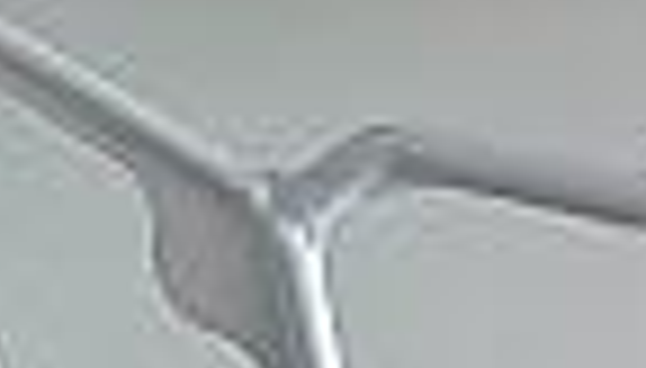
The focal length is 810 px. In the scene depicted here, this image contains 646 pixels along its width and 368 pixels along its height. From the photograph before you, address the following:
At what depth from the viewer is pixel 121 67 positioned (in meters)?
0.30

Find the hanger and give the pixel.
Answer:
(426, 175)

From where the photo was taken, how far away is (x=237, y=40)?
12.06 inches

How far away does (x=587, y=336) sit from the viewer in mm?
367

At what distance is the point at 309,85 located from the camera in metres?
0.31

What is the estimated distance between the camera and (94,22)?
29.6 cm

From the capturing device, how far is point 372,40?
0.31 m

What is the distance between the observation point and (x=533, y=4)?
0.32 meters

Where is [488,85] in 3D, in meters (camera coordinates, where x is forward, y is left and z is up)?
(0.322, -0.060, 0.037)

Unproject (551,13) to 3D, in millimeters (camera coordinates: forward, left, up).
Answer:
(325, -83, 64)

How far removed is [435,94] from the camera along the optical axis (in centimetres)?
31.7
